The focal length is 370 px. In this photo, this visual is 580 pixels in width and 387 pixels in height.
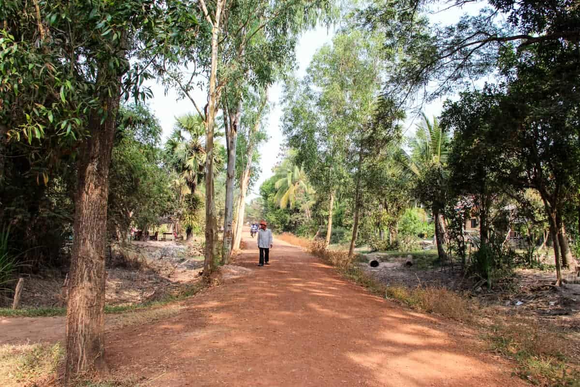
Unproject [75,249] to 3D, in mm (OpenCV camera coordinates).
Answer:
(-2613, 680, 4527)

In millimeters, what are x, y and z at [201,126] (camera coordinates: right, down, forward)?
(-6193, -4734, 26078)

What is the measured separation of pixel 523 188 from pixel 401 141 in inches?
193

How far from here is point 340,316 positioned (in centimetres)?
766

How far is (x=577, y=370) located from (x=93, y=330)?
6.28 metres

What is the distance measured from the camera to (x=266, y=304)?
8586 millimetres

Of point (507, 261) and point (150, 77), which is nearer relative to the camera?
point (150, 77)

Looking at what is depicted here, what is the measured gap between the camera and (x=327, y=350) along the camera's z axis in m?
5.52

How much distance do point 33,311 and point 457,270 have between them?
1450cm

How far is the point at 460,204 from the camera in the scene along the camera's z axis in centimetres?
1516

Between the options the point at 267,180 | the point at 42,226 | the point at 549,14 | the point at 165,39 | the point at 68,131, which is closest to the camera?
the point at 68,131

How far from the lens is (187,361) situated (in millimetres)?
4957

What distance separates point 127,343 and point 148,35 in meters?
4.57

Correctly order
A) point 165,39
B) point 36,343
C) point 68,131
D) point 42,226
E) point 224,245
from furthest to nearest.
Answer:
point 224,245 → point 42,226 → point 36,343 → point 165,39 → point 68,131

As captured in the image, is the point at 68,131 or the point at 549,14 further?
the point at 549,14

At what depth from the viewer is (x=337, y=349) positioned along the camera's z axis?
559 centimetres

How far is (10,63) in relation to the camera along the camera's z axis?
13.7 ft

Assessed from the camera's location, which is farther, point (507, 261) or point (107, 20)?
point (507, 261)

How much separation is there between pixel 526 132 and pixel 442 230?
8283mm

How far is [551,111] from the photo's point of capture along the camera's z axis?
23.7 feet

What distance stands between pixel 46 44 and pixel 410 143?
824 inches

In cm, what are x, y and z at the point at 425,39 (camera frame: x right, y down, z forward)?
(385, -439, 1059)

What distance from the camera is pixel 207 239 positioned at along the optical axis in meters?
12.1
